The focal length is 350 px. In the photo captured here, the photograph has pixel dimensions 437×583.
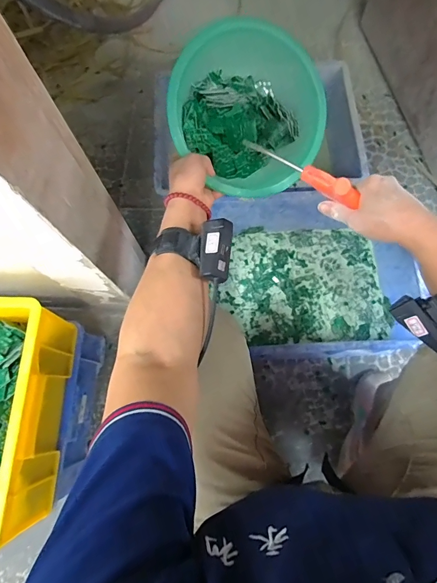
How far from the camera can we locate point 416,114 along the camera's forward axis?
0.945 metres

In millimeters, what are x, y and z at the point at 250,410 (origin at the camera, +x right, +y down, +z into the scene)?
(42, 157, 459)

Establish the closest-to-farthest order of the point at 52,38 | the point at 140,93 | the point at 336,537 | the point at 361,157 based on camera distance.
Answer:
1. the point at 336,537
2. the point at 361,157
3. the point at 140,93
4. the point at 52,38

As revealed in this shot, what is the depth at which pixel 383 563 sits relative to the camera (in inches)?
8.32

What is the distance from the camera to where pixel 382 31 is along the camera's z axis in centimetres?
99.1

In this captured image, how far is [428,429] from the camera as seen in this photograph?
0.421m

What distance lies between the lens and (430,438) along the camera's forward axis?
0.417m

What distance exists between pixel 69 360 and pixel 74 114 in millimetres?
843

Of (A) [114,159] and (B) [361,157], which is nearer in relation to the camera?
(B) [361,157]

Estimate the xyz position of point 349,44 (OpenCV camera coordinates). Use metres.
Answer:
(0.417, -0.784, 1.102)

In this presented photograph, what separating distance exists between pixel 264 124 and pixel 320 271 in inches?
17.12

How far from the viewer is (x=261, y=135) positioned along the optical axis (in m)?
0.536

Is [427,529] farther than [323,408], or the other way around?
[323,408]

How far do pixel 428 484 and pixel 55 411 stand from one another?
0.582 metres

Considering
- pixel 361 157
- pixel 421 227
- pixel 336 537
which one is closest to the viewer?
pixel 336 537

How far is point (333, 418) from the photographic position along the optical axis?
781 mm

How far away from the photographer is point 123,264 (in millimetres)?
659

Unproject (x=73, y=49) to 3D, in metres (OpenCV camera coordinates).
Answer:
(-0.475, -0.796, 1.139)

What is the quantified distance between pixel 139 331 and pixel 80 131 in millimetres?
971

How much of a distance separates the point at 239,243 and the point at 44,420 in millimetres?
581

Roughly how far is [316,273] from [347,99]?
0.422m

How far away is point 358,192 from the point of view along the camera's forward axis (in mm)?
414

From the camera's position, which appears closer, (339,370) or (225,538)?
(225,538)
